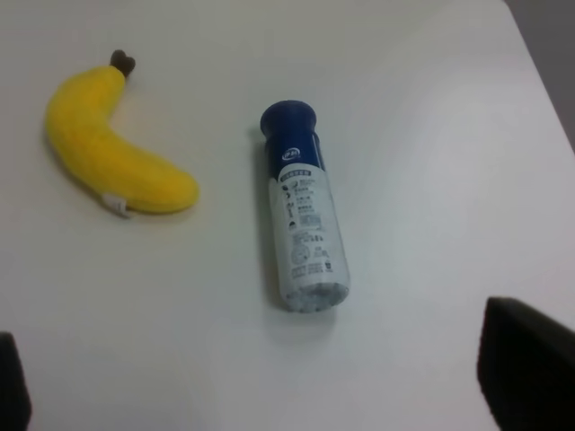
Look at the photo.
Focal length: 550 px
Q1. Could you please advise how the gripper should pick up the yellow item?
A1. Please grip it gently around its middle so that it isn't squashed.

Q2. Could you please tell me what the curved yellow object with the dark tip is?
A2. A banana, possibly a toy

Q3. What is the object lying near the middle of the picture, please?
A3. It is a bottle-shaped container with a dark blue top and a pale, printed body.

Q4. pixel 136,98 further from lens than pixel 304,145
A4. Yes.

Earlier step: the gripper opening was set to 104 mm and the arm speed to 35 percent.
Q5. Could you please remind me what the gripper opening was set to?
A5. The gripper opening was set to 104 mm.

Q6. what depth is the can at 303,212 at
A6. 38.3 cm.

